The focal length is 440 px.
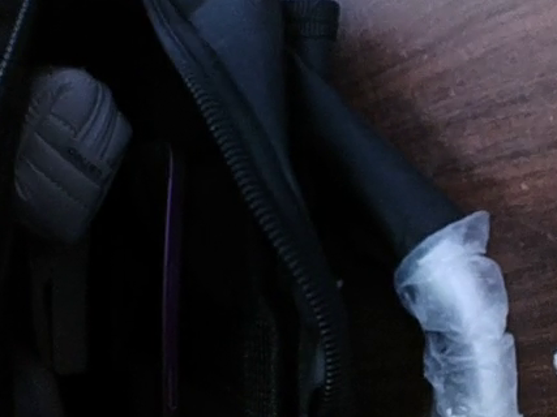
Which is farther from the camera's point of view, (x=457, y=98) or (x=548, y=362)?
(x=457, y=98)

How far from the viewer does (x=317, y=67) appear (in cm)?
11.7

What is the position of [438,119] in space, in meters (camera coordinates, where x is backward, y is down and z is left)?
(-0.105, -0.023, -0.040)

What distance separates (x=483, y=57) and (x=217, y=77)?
0.064 metres

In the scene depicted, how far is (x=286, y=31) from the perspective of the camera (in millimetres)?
112

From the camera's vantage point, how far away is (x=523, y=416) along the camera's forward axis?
8.3 cm

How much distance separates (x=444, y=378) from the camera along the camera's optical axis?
0.288 feet

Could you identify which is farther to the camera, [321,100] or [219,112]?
[321,100]

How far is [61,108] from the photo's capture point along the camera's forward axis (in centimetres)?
8.6

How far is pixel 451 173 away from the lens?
102mm

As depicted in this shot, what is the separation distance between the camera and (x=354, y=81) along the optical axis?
0.418 ft

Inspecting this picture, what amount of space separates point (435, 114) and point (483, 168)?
2.0 centimetres

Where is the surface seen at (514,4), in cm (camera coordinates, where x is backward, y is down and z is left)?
(-8.9, -5.0, -5.7)

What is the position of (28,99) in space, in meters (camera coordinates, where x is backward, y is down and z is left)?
(-0.080, -0.022, 0.052)

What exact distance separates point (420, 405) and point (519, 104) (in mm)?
80

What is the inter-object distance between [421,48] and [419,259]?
0.058m

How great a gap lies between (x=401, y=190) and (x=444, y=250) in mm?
16

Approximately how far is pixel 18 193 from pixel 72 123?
0.063 ft

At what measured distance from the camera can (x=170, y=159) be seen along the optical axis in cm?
14.4

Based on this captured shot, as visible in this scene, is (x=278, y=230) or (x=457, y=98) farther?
(x=457, y=98)

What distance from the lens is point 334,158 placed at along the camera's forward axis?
10.2cm
